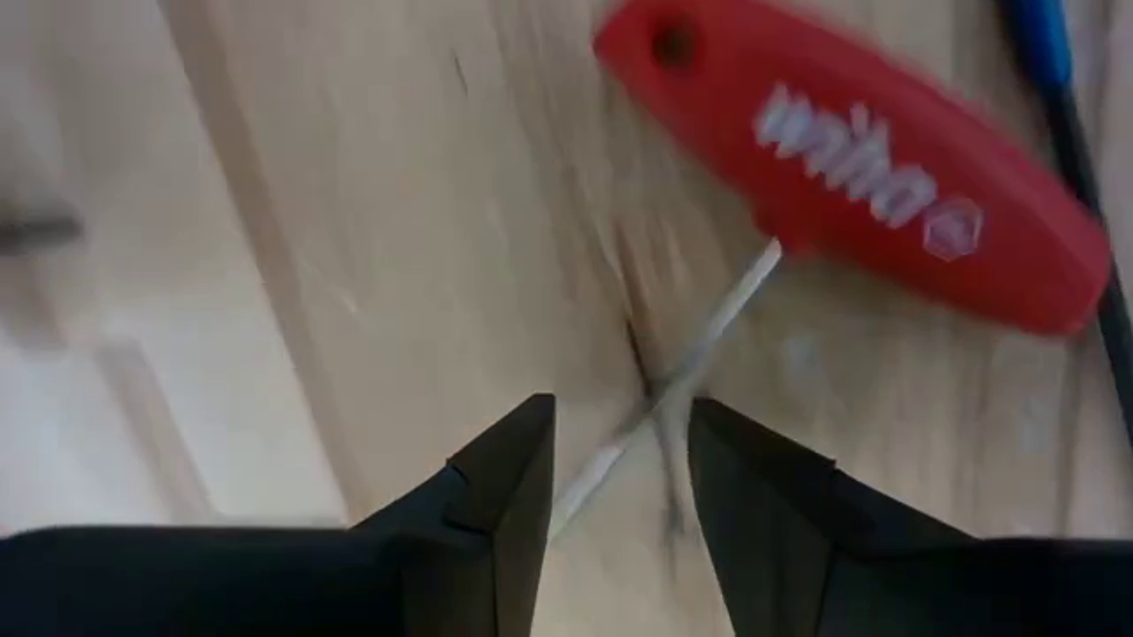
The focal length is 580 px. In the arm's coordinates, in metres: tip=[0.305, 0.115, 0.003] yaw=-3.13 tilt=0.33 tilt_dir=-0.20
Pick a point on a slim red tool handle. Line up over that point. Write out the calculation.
Slim red tool handle: at (891, 186)
Where the gripper would land: (628, 417)
Error right in the image ~ 0.038 m
Error up in the image ~ 0.046 m
Image right, in the arm's axes = (cos(yaw), sin(yaw)) = (cos(-3.13), sin(-3.13)) = (-1.000, -0.012)
Image up, in the arm's axes = (-sin(yaw), cos(yaw)) = (0.012, -1.000)
Move = error right * image right + error up * image up = 0.038 * (-1.000, -0.012) + 0.046 * (0.012, -1.000) = (-0.037, -0.046) m
New position = tip + move = (0.305, 0.115) + (-0.037, -0.046) = (0.268, 0.069) m
Length of the move = sqrt((-0.037)**2 + (-0.046)**2) = 0.059 m
Lined up to begin with (within 0.02 m)? 0.059 >= 0.02, so no
